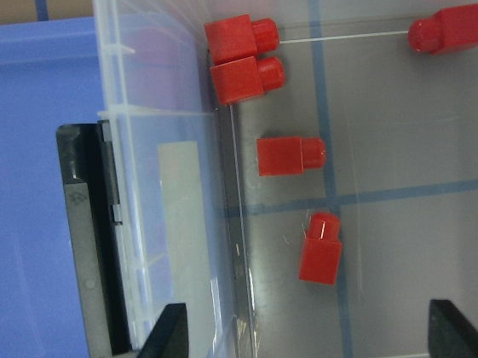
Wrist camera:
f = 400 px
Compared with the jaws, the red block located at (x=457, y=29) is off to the right.
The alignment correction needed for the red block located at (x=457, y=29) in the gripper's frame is 5.3 in to the right and 5.9 in up.
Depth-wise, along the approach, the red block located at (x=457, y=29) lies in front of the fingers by 7.0 in.
